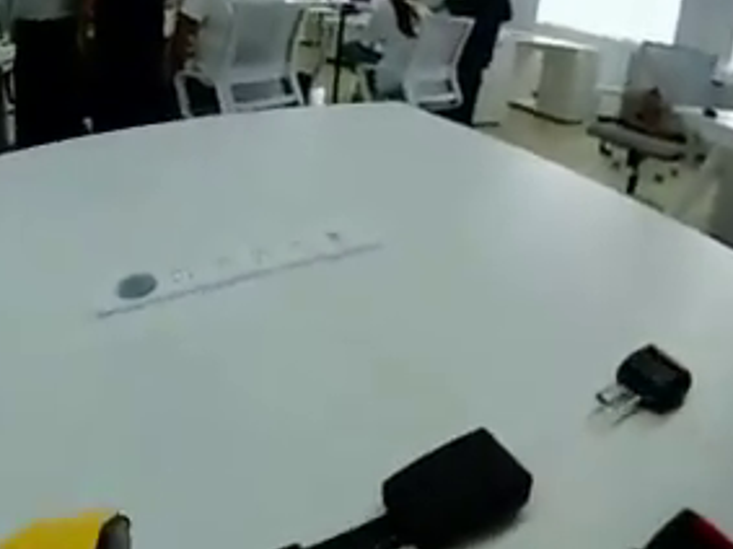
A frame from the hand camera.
pixel (231,485) camera range (m): 0.297
larger camera distance pixel (674,376) or pixel (304,324): pixel (304,324)
pixel (586,14) distance to camera (m): 4.737
